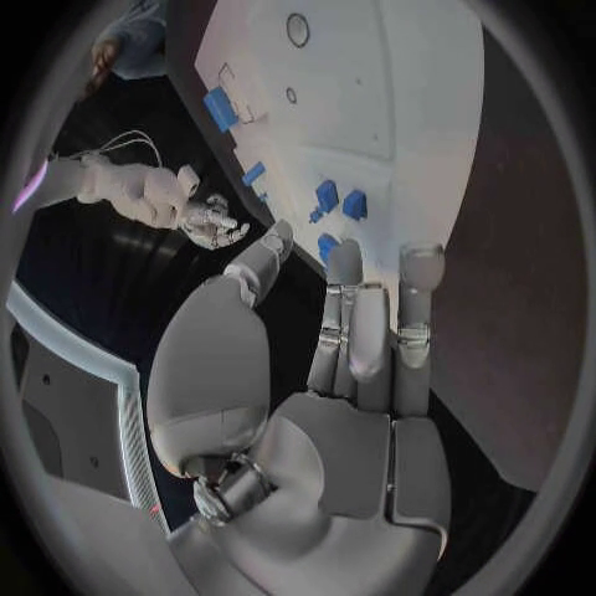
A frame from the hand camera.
* **Euclidean point [399, 153]–point [364, 142] (inches):** 1.0
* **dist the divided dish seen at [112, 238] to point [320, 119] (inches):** divided dish not visible
